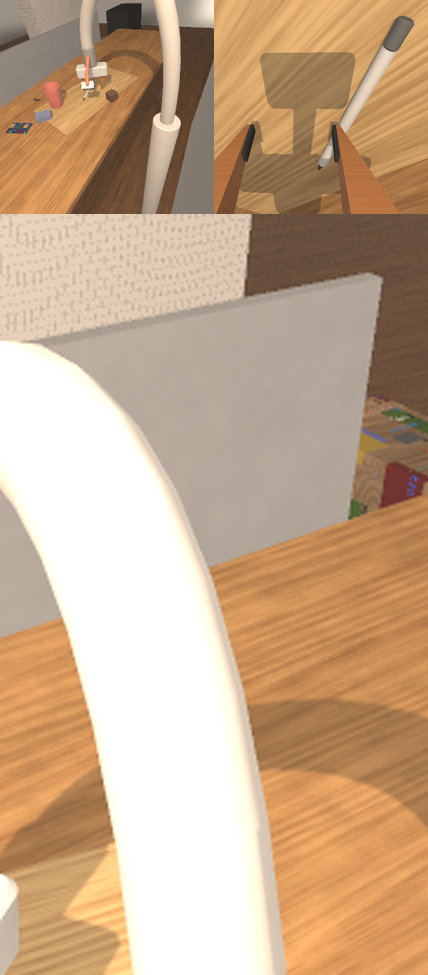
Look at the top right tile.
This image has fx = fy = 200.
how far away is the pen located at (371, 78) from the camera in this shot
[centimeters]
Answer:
10.8 centimeters
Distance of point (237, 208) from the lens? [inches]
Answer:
11.1 inches
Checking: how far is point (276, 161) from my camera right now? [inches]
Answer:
7.2 inches
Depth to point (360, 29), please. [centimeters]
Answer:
9.6 centimeters
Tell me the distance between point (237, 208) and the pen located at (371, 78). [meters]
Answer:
0.282 meters
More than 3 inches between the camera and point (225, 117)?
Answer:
Yep
